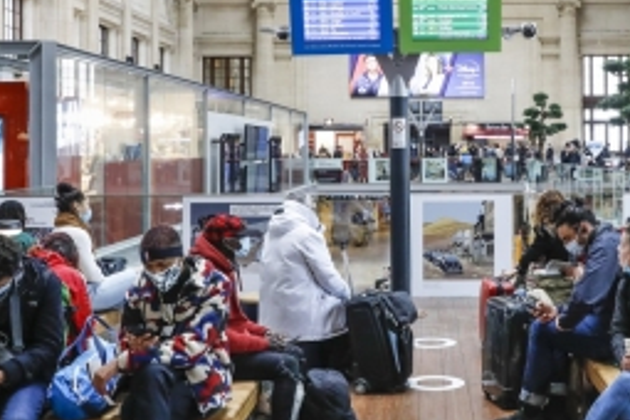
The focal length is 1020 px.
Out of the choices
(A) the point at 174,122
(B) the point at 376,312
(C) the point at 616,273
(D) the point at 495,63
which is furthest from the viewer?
(D) the point at 495,63

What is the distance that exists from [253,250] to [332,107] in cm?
3369

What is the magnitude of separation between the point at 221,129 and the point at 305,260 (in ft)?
31.9

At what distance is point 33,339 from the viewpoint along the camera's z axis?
4.95 metres

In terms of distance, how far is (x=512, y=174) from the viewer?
2415 centimetres

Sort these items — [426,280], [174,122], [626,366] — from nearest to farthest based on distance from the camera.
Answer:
1. [626,366]
2. [426,280]
3. [174,122]

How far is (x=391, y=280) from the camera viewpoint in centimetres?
952

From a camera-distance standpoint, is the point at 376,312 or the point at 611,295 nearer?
the point at 611,295

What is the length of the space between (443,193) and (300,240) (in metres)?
4.33

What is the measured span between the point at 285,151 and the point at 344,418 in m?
18.2

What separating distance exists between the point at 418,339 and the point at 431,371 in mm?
1206

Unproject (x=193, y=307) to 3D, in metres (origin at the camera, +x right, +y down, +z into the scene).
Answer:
(-0.53, 0.43, 4.71)

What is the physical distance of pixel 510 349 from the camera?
661 centimetres

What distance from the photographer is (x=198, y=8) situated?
146 ft

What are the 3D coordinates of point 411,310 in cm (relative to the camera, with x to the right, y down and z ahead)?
(68, 69, 716)

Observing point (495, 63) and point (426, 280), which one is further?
point (495, 63)

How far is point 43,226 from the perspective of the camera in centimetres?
936

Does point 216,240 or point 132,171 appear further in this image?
point 132,171

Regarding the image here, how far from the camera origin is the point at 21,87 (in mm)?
14309

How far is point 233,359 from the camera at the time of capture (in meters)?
5.39

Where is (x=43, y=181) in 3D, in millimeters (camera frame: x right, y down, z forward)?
(-2715, -308, 10749)

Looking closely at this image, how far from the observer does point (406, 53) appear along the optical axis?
30.1ft

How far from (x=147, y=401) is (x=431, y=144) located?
3706cm
